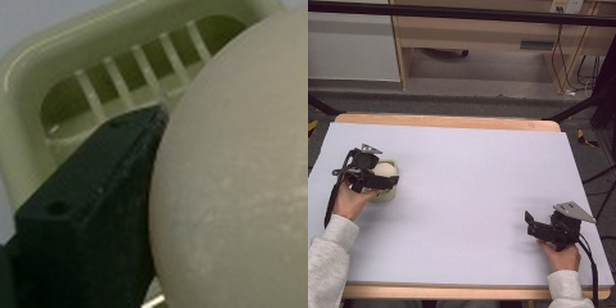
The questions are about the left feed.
- How far into the scene is pixel 301,78, counting from the camera in cm? Digits only.
= 7.2
- In terms of depth, which comes first from the camera: pixel 75,34 or pixel 221,132?
= pixel 221,132
- checking depth order, pixel 6,78 or pixel 242,306 nearer the camera?
= pixel 242,306
- From pixel 75,34, how far is pixel 6,78 in cm? Digits only.
= 2.1
- What is the depth value of pixel 224,286 in cm? Digits only.
= 7.2
